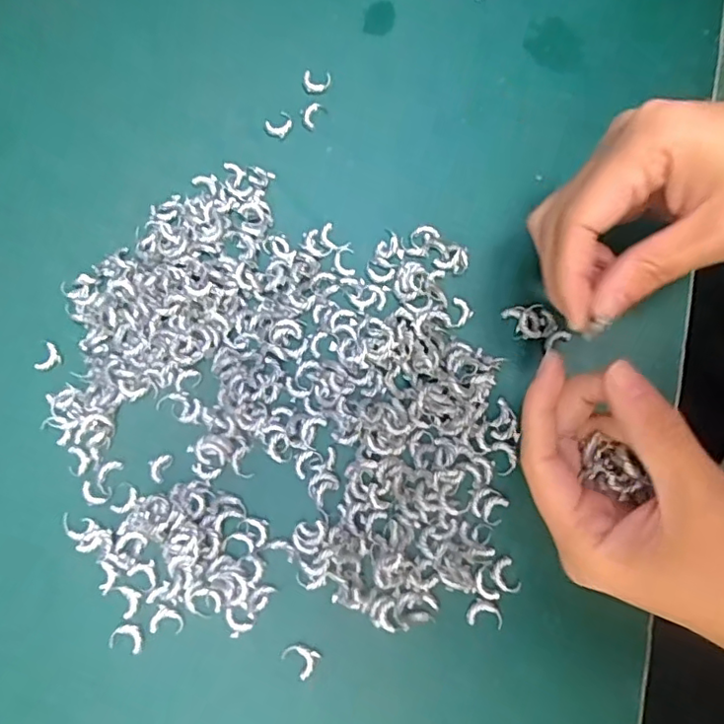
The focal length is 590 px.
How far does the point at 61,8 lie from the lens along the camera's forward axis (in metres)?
0.319

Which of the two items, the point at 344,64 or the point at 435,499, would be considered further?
the point at 344,64

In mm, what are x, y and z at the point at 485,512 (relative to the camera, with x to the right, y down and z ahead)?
(56, 69, 268)

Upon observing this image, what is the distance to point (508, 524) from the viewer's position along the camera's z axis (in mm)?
270

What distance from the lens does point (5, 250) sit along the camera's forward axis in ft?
0.970

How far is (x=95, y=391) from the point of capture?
0.279 m

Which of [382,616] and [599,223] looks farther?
[382,616]

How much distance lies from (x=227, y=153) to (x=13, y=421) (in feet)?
0.554

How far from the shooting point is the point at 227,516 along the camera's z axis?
0.269m

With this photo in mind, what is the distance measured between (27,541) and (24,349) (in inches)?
3.58

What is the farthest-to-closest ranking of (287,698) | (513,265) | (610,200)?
(513,265)
(287,698)
(610,200)

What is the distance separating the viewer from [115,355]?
0.915 ft

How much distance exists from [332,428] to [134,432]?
0.310 ft

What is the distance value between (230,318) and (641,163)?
185 mm

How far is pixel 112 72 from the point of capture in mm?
310

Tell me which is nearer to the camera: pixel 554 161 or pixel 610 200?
pixel 610 200

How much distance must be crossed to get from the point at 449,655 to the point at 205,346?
17.9cm

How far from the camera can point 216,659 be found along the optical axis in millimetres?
261

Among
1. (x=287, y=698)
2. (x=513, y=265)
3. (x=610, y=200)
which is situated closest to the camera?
(x=610, y=200)

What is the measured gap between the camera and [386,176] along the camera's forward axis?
30.1 centimetres

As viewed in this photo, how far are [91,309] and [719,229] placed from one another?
26.7 cm

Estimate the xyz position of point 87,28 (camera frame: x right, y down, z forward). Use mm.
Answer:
(-148, -180, 316)

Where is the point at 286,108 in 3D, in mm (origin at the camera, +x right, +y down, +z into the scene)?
(-39, -132, 307)
